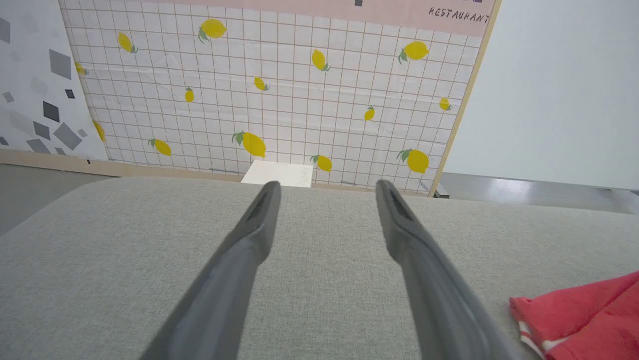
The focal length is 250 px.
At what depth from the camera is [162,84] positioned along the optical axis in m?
0.79

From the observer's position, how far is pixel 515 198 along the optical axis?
3.752 ft

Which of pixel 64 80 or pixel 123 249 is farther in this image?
pixel 64 80

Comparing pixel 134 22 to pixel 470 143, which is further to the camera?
pixel 470 143

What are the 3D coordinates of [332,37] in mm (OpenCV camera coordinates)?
(44, -388, 708)

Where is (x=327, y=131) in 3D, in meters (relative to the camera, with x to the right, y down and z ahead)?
(0.032, -0.138, 0.845)

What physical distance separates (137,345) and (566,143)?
1489 mm

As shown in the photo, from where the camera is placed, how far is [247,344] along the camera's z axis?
0.18 m

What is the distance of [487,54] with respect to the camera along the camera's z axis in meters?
0.86

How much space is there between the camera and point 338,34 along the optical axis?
0.70 meters

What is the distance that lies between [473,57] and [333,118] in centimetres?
45.5

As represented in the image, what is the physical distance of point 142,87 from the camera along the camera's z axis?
0.80 meters

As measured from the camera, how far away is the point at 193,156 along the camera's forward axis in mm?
917

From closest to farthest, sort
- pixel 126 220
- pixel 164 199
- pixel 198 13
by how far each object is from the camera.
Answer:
pixel 126 220 < pixel 164 199 < pixel 198 13

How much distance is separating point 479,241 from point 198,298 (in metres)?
0.34

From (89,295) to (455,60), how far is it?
0.92 metres

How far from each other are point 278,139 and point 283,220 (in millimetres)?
591

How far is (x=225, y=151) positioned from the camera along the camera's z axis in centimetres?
90.0

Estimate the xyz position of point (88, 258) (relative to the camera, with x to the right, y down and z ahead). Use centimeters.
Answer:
(-23.4, 8.9, 24.0)

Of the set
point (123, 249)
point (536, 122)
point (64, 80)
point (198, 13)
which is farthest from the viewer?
point (536, 122)

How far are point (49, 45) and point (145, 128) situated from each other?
0.37 meters

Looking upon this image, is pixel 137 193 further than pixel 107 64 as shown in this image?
No

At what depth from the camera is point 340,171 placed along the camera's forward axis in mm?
920
